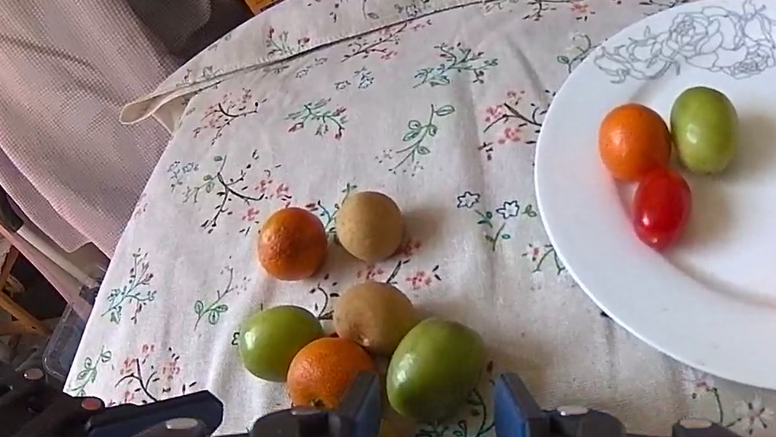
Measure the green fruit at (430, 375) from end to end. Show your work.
True span ≈ 3.4 cm
Edge pixels: (405, 417), (462, 324)
Apparent span = √((462 - 405)² + (417 - 324)²) = 109 px
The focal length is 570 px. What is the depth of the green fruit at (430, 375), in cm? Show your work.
Depth = focal length × true span / apparent span = 570 × 3.4 / 109 = 17.8 cm
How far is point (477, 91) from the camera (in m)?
0.28
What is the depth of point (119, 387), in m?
0.24
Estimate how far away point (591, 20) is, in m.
0.29
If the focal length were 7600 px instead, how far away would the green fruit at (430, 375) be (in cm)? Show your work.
Depth = focal length × true span / apparent span = 7600 × 3.4 / 109 = 237.1 cm
